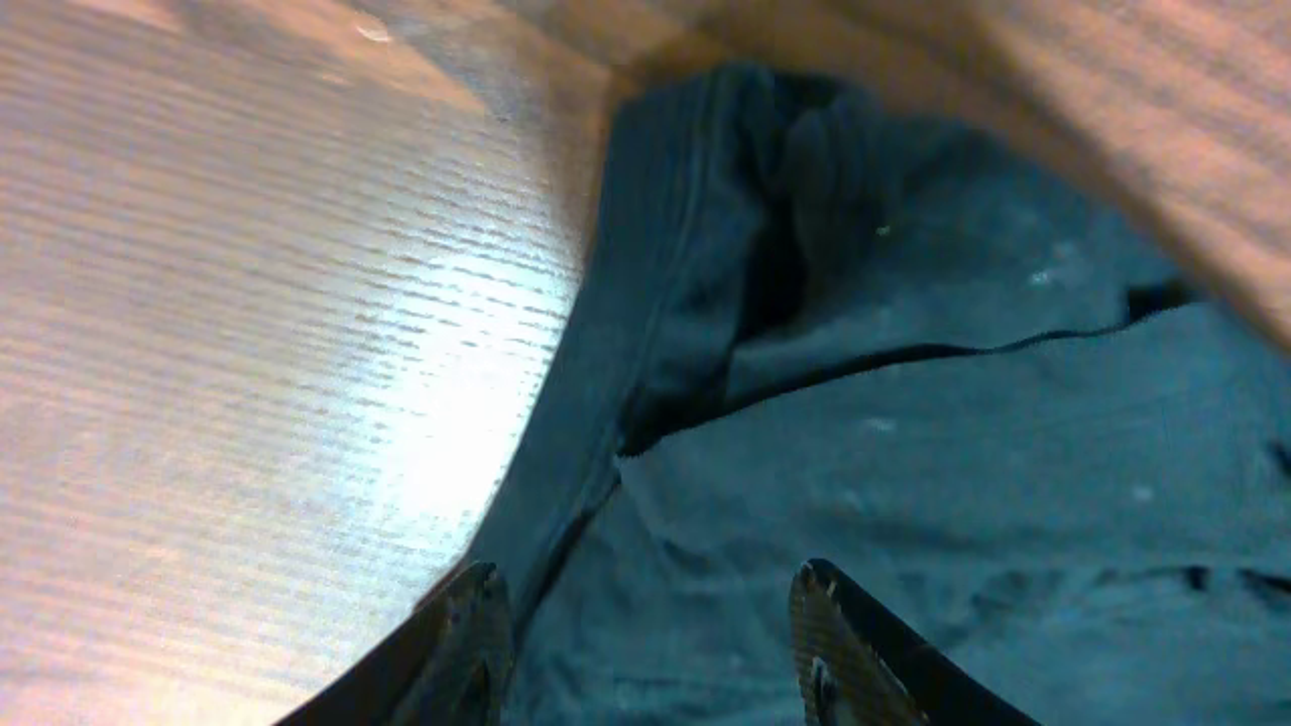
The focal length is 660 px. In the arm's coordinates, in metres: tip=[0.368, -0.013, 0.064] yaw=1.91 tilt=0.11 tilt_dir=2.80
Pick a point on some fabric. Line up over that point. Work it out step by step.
Fabric: pixel (898, 376)
Going straight down, the gripper lands at: (626, 401)
Gap right in the image ≈ 0.065 m
Gap up in the image ≈ 0.007 m
Image right, in the arm's axes = (cos(yaw), sin(yaw)) = (cos(1.91), sin(1.91)) = (-0.333, 0.943)
Image up, in the arm's axes = (-sin(yaw), cos(yaw)) = (-0.943, -0.333)
Move = gap right × image right + gap up × image up = 0.065 × (-0.333, 0.943) + 0.007 × (-0.943, -0.333) = (-0.028, 0.059) m
New position = tip + move = (0.368, -0.013) + (-0.028, 0.059) = (0.340, 0.046) m
Length of the move = √((-0.028)² + 0.059²) = 0.065 m
Already lined up (within 0.02 m)? 0.065 ≥ 0.02, so no
